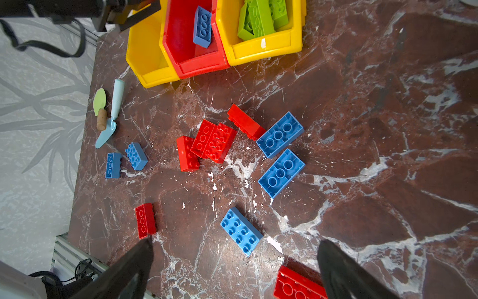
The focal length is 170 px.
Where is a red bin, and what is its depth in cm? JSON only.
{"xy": [195, 60], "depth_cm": 32.0}
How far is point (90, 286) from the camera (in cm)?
6.3
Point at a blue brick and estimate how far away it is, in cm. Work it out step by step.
Position in the image: (244, 234)
Edge pixels: (232, 239), (249, 222)
Size in the image = sqrt((249 - 232)^2 + (239 - 222)^2) = 24 px
Real size ≈ 3.7 cm
Distance from the camera = focal length * real size / size in the image = 170 * 3.7 / 24 = 26.2 cm
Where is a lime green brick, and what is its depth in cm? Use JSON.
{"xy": [259, 11], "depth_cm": 25.9}
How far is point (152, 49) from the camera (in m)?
0.420
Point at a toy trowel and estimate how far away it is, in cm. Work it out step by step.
Position in the image: (118, 88)
Edge pixels: (102, 144), (122, 80)
Size in the image = sqrt((122 - 102)^2 + (144 - 80)^2) = 67 px
Real size ≈ 18.2 cm
Distance from the camera = focal length * real size / size in the image = 170 * 18.2 / 67 = 46.2 cm
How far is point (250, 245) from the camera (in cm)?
25.1
